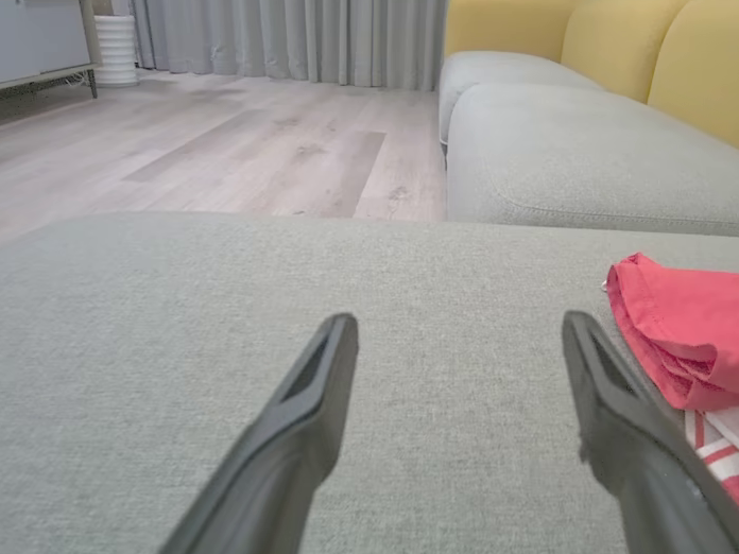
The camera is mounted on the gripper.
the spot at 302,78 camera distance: 3.6 m
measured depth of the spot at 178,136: 2.2 m
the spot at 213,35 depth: 3.6 m
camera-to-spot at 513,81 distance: 1.6 m
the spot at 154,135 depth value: 2.2 m
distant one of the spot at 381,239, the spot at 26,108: The spot at 26,108
